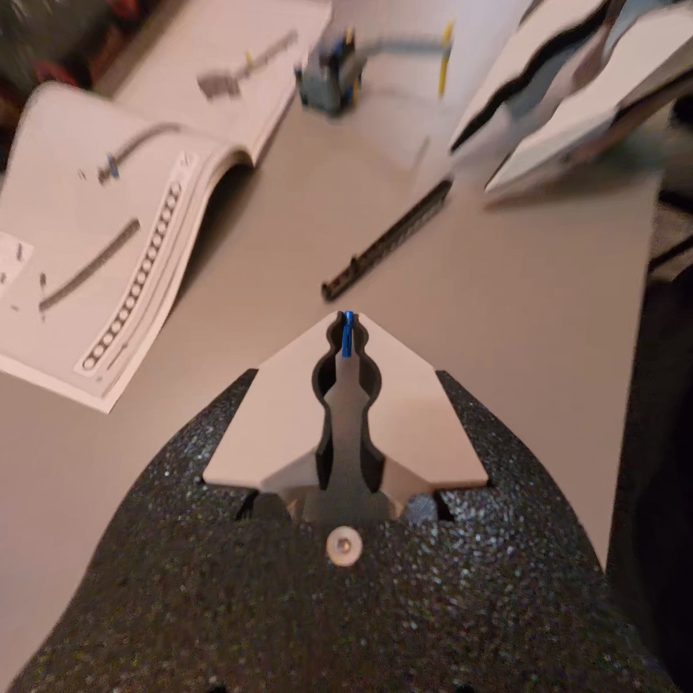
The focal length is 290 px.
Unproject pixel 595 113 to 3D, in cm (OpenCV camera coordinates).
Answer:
(13.1, -12.3, 15.4)

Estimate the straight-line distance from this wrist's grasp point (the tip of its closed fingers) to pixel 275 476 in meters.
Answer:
0.099

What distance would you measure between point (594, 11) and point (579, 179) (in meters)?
0.093

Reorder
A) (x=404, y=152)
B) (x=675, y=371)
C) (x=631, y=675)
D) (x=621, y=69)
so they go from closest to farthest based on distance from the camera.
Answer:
(x=631, y=675) < (x=621, y=69) < (x=675, y=371) < (x=404, y=152)

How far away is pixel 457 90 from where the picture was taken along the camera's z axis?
0.244 metres

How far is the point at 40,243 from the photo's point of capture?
0.594 ft

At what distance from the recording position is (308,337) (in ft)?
0.373

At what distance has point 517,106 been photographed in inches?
7.89

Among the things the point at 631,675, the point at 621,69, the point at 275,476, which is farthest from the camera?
the point at 621,69

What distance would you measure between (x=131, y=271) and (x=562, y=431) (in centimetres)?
26.6

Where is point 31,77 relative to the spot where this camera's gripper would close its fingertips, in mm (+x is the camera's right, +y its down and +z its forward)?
(-212, -166, 43)

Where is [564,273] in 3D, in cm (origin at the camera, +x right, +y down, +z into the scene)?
(14.4, -4.9, 19.2)

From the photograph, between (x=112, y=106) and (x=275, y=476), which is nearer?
(x=275, y=476)

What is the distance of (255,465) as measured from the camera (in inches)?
2.65

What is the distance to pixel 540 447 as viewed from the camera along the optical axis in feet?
0.516

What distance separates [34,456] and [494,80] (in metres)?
0.333

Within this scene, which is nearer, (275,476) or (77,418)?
(275,476)

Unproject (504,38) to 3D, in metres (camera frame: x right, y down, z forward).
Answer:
(0.145, -0.282, 0.267)

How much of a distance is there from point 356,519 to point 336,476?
0.072 feet

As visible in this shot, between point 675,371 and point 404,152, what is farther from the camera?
point 404,152

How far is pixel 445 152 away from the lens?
0.223 meters

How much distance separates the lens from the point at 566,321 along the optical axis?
181 millimetres

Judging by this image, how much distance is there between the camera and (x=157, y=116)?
0.730 feet

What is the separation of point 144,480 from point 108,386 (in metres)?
0.131

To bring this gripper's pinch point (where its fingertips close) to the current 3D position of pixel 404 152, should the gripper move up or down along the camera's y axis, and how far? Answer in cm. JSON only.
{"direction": "up", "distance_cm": 13.3}

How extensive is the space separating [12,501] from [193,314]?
0.123 metres

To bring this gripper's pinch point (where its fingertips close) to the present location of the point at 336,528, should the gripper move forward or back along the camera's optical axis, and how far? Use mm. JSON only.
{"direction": "back", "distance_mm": 100}
